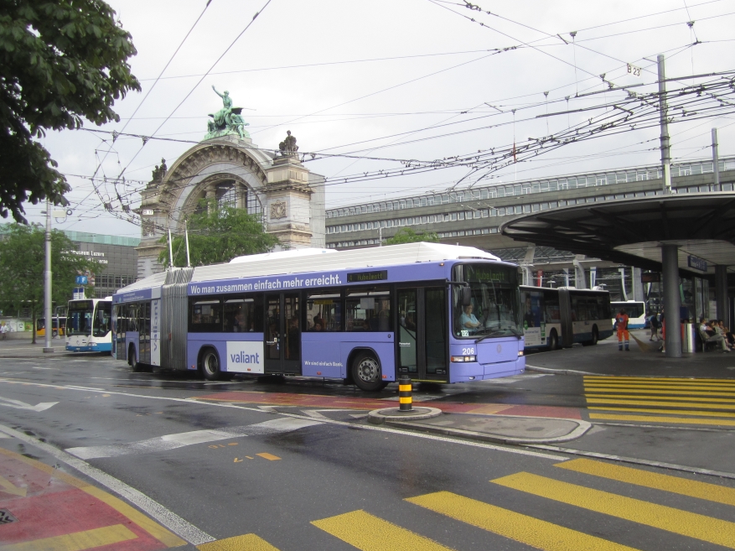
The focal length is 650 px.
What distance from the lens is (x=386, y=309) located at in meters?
14.5

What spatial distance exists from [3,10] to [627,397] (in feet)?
40.7

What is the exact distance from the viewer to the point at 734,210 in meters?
18.9

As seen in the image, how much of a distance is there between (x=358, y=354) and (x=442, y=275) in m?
3.03

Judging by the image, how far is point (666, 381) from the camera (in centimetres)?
1594

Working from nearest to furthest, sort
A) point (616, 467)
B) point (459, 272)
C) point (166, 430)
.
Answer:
1. point (616, 467)
2. point (166, 430)
3. point (459, 272)

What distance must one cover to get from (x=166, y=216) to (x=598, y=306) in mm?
44696

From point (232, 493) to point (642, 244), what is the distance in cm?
2121

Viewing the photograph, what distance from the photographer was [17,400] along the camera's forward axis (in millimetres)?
15598

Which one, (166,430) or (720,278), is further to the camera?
(720,278)

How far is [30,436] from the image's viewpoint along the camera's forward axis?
10616 millimetres

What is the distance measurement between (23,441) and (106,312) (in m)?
27.8

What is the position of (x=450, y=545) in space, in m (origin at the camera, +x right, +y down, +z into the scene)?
(0.64, 2.08, 4.95)

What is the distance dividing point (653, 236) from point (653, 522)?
18.4 meters

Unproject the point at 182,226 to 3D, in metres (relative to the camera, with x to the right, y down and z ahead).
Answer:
(-14.67, -3.84, 51.65)

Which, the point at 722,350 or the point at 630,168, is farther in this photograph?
the point at 630,168

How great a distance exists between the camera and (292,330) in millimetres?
16545

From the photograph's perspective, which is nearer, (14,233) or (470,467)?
(470,467)

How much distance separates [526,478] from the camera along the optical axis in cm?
689

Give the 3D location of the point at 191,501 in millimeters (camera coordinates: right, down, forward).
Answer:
(-1750, 2250, 6421)

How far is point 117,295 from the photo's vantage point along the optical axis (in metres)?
24.6

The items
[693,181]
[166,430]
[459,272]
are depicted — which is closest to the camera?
[166,430]

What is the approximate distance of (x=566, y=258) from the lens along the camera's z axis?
64.8 meters
